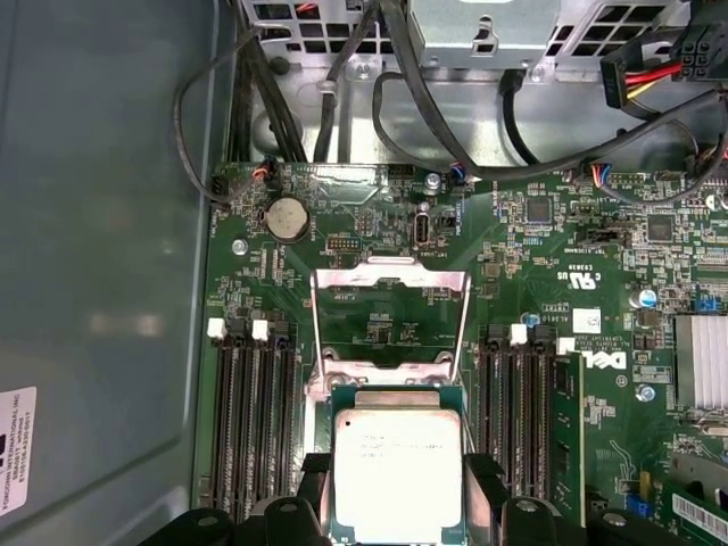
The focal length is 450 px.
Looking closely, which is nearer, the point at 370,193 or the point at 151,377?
the point at 151,377

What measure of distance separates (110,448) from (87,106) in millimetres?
111

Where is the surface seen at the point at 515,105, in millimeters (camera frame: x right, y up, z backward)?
(81, 93, -238)

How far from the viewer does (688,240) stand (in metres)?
0.215

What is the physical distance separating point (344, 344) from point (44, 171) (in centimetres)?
13.8

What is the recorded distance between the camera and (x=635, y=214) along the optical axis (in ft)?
0.713

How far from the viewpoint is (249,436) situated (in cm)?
21.2

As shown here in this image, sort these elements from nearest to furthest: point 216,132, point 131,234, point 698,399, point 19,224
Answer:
point 19,224
point 131,234
point 698,399
point 216,132

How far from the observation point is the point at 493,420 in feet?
0.679

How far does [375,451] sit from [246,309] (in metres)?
0.103

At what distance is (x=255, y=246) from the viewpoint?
0.732 feet

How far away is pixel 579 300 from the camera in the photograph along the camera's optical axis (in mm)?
214

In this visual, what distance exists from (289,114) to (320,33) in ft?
0.139

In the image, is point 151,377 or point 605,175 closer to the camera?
point 151,377

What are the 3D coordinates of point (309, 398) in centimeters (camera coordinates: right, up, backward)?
(-2.5, -5.6, -21.2)

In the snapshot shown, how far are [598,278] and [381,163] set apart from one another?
0.122m

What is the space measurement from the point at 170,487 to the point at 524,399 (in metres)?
0.163

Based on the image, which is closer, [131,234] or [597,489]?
[131,234]

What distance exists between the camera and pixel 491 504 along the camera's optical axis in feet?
0.369

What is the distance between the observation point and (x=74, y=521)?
13.4cm

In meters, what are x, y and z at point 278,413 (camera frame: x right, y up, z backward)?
(-0.040, -0.063, -0.212)

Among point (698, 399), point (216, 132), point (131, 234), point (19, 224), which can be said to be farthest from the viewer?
point (216, 132)

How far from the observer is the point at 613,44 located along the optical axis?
0.221 m
